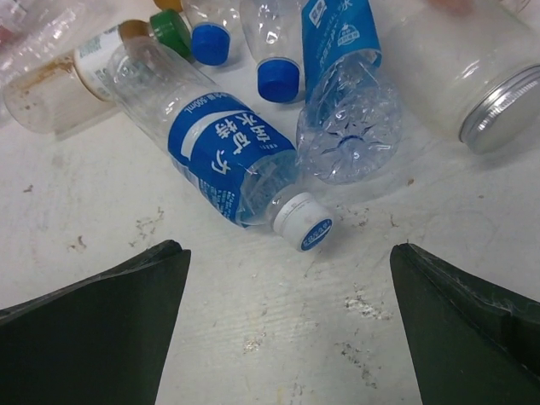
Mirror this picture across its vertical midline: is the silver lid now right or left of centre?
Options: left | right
left

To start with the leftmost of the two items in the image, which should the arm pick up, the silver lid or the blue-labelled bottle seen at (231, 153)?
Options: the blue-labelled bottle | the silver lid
the blue-labelled bottle

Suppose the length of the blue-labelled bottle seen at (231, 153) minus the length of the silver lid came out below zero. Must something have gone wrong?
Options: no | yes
yes

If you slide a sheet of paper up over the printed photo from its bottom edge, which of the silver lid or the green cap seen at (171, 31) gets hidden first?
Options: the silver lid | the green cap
the silver lid

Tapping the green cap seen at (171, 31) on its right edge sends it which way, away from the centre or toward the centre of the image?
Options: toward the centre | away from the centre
away from the centre

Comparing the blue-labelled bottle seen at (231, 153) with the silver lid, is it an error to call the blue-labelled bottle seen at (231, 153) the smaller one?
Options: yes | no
yes

